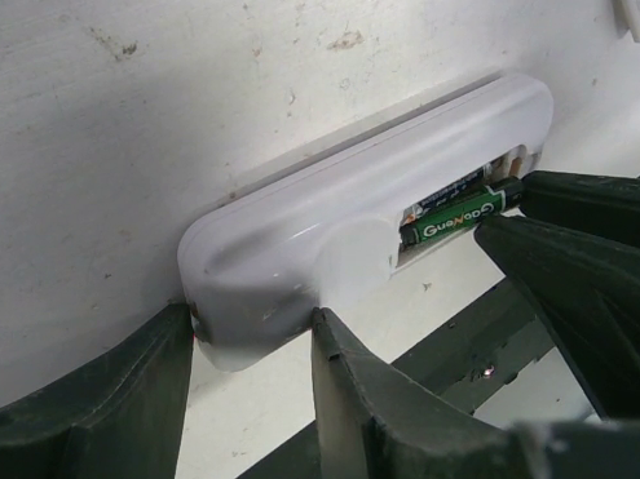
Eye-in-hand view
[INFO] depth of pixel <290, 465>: 9.6 in
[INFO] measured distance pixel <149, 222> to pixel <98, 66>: 1.5 in
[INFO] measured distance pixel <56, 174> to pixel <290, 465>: 7.1 in
